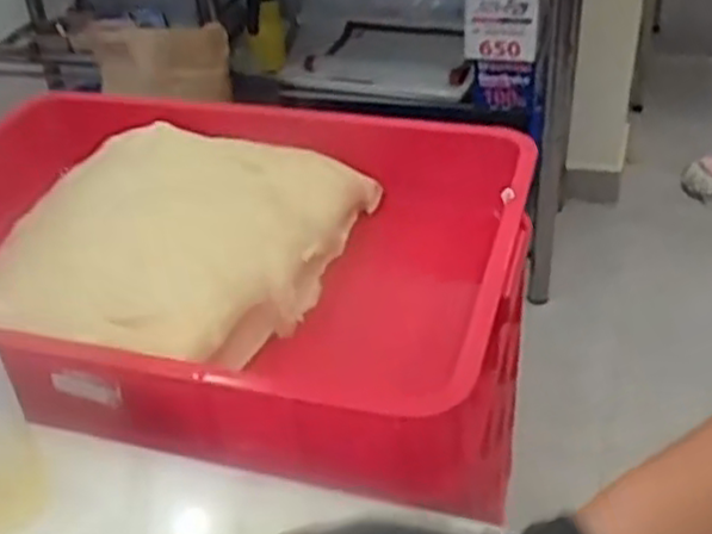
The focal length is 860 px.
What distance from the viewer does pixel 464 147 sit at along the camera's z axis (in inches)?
35.19

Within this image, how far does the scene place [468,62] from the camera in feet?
5.747

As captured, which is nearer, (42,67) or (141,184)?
(141,184)

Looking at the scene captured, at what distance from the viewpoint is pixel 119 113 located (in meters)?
0.960

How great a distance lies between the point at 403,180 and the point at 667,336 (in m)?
1.281

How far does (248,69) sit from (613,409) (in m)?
1.046

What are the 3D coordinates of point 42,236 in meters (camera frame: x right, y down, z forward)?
(-0.267, -0.026, 0.732)

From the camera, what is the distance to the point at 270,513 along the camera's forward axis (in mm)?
591

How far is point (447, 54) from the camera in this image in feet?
6.027

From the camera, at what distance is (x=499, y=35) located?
1.630 m

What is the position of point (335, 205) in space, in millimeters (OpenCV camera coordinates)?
(-21, -64, 900)

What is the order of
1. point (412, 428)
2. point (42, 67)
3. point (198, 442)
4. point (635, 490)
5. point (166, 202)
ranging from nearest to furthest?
point (635, 490) → point (412, 428) → point (198, 442) → point (166, 202) → point (42, 67)

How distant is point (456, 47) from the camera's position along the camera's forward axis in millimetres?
1854

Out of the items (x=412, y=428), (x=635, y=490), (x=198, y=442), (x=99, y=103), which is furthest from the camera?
(x=99, y=103)

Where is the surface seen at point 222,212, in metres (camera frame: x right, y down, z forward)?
(-0.122, -0.049, 0.784)

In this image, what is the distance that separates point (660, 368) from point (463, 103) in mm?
739

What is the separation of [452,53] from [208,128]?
3.337 ft

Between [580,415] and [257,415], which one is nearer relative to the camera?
[257,415]

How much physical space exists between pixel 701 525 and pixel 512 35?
1402 millimetres

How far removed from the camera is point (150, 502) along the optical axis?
1.925ft

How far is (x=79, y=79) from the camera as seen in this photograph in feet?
6.916

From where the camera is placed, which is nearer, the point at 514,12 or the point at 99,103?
the point at 99,103

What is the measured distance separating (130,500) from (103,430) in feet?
0.347
